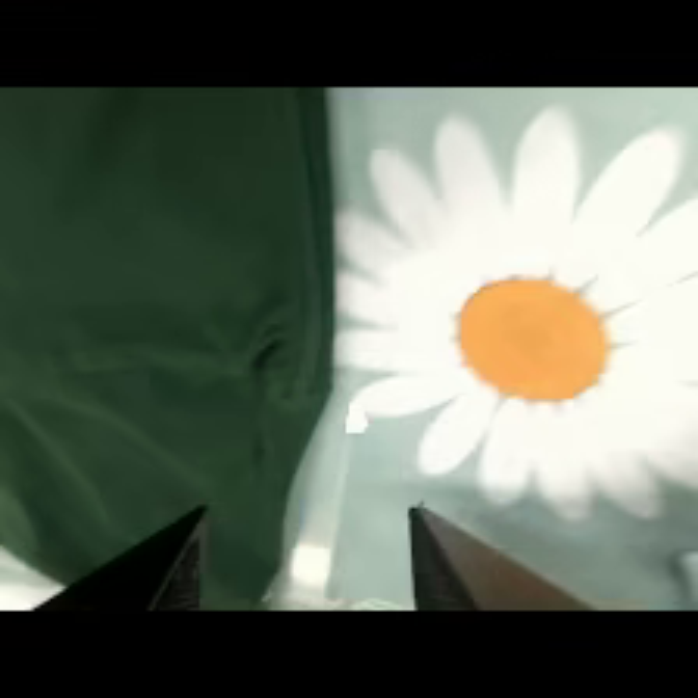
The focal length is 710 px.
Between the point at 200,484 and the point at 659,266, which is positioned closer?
the point at 659,266

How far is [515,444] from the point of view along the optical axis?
0.214m

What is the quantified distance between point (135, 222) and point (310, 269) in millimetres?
59

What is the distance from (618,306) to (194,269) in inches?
4.82

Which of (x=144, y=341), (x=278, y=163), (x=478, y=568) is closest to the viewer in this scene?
(x=478, y=568)

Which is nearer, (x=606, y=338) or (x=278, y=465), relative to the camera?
(x=606, y=338)

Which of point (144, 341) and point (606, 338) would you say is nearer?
point (606, 338)

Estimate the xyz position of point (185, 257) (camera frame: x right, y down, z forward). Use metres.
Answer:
(-0.037, -0.041, 0.223)

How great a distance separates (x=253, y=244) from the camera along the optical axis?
0.691ft

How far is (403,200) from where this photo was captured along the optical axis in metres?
0.187

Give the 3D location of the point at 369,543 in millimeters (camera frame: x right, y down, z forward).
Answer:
(25, 58, 269)

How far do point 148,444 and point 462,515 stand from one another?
4.92 inches

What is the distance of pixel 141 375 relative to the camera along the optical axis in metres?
0.262

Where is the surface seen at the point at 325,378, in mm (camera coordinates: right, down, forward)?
(7, -3, 229)

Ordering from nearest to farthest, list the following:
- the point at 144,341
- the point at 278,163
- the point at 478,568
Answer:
1. the point at 478,568
2. the point at 278,163
3. the point at 144,341

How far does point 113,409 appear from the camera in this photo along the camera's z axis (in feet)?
0.918

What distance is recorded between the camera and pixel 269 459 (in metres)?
0.262

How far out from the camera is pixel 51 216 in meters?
0.236

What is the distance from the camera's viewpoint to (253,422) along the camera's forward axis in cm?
25.5

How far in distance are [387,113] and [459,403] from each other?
86 mm

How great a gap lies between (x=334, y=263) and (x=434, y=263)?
0.096 feet

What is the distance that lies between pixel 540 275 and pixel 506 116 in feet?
0.132

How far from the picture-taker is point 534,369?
197mm
